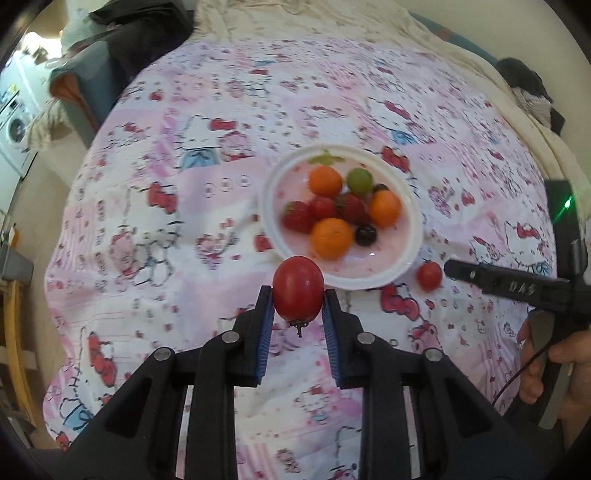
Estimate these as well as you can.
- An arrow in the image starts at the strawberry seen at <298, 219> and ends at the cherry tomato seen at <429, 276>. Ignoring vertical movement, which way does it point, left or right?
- right
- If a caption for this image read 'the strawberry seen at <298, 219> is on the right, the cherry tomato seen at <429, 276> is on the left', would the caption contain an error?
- yes
